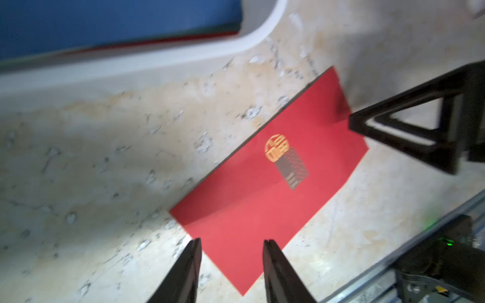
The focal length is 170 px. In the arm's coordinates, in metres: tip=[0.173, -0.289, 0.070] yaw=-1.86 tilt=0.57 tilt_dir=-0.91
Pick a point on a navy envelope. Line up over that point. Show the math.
Navy envelope: pixel (105, 21)
Going straight down, the gripper lands at: (212, 211)
Offset right in the image ≈ -0.070 m
Offset up in the image ≈ 0.126 m
Image right, in the arm's axes = (cos(yaw), sin(yaw)) = (cos(-1.86), sin(-1.86)) = (-0.285, -0.958)
Image up, in the arm's axes = (-sin(yaw), cos(yaw)) = (0.958, -0.285)
Move = offset right * image right + offset up * image up = -0.070 * (-0.285, -0.958) + 0.126 * (0.958, -0.285) = (0.141, 0.031) m
Target = tip + move = (0.173, -0.289) + (0.141, 0.031) = (0.314, -0.258) m
Distance to move = sqrt(0.141^2 + 0.031^2) = 0.144 m
Lined up to begin with (within 0.02 m)? 0.144 >= 0.02, so no
